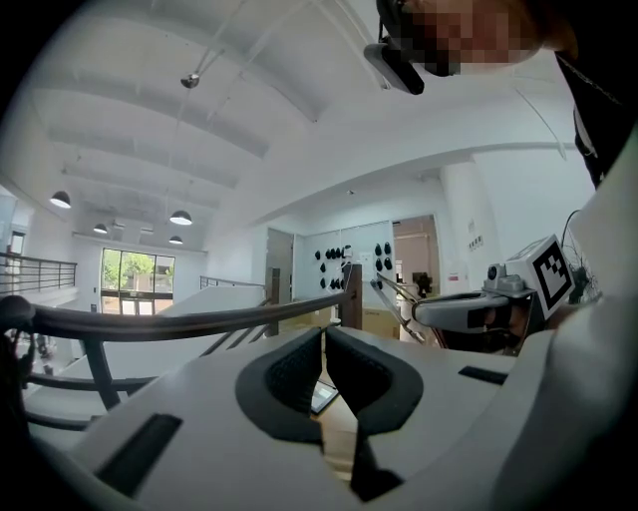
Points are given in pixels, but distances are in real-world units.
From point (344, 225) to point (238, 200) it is 2.62m.
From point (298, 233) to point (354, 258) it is 1.77m.
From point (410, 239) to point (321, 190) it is 5.20m.
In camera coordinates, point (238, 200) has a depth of 3.20m.
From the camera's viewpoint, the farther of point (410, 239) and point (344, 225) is point (410, 239).
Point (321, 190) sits 1.67m from the camera.
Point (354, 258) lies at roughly 3.41m from the camera.
